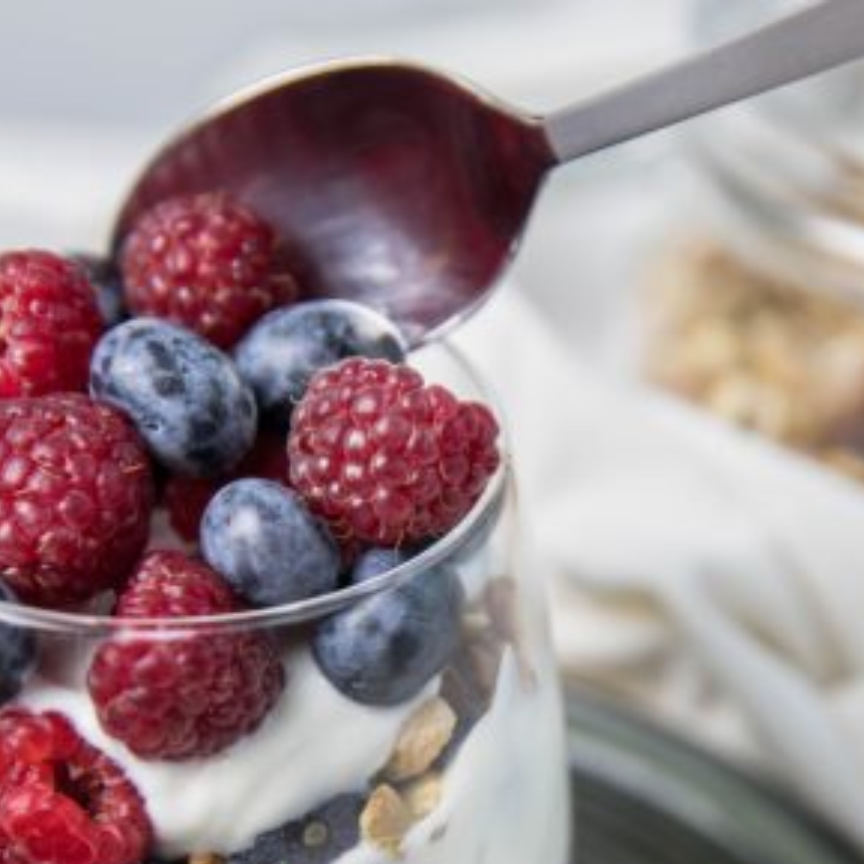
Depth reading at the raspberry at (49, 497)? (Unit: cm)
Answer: 37.4 centimeters
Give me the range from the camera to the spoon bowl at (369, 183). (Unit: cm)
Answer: 44.0 centimeters
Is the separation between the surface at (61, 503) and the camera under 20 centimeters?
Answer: no
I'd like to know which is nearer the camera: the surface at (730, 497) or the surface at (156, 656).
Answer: the surface at (156, 656)
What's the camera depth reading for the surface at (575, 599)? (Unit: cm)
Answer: 53.5 centimeters
